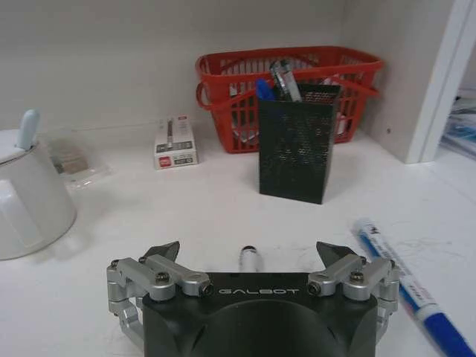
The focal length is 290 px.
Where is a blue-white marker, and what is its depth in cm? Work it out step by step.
Location: (425, 309)
Edge pixels: (404, 297), (420, 285)
Apparent span = √((420 − 404)² + (297 − 285)²) = 20 px
True span ≈ 1.4 cm
Depth = focal length × true span ÷ apparent span = 290 × 1.4 ÷ 20 = 20.3 cm
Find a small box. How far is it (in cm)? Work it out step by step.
Location: (174, 148)
Edge pixels: (154, 144), (193, 139)
Apparent span = √((193 − 154)² + (144 − 139)²) = 39 px
True span ≈ 5.6 cm
Depth = focal length × true span ÷ apparent span = 290 × 5.6 ÷ 39 = 41.6 cm
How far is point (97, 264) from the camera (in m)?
0.26
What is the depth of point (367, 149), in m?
0.41
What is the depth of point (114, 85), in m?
0.51
